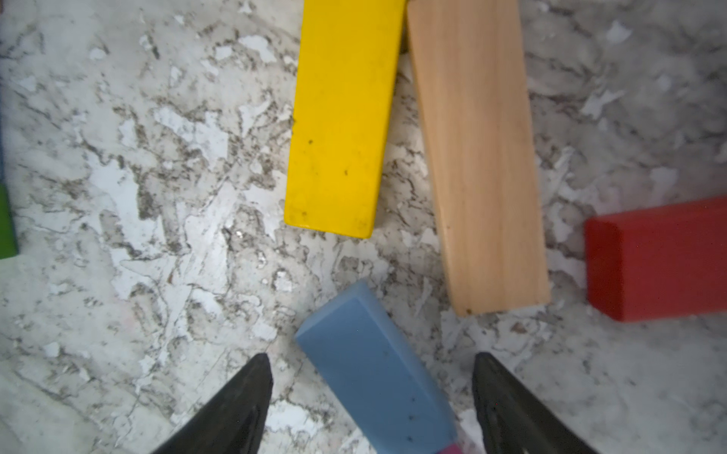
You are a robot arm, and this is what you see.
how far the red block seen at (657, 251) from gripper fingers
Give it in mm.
97 millimetres
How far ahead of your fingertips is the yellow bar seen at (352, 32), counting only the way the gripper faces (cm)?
2.8 centimetres
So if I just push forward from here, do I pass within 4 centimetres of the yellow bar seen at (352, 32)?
No
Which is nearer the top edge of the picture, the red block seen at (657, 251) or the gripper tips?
The red block seen at (657, 251)
